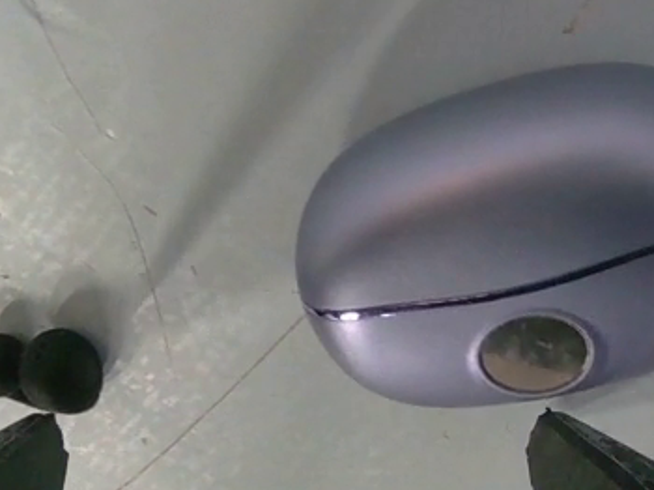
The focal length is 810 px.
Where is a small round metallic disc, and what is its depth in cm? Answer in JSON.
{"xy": [533, 354], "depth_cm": 11.0}
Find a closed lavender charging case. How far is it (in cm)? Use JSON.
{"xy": [533, 234], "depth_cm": 10.1}
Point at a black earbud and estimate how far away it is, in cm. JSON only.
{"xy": [36, 369], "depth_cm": 15.2}
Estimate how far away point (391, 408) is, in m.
0.160
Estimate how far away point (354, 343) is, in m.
0.117
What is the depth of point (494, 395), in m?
0.117
